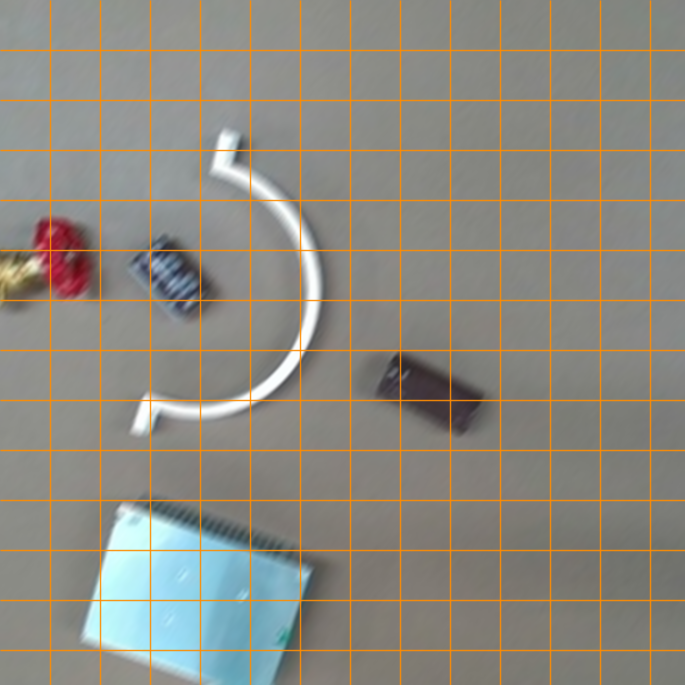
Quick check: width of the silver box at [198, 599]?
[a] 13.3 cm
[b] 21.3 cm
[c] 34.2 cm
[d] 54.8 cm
[a]
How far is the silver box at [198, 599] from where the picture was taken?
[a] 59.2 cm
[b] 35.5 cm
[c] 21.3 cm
[a]
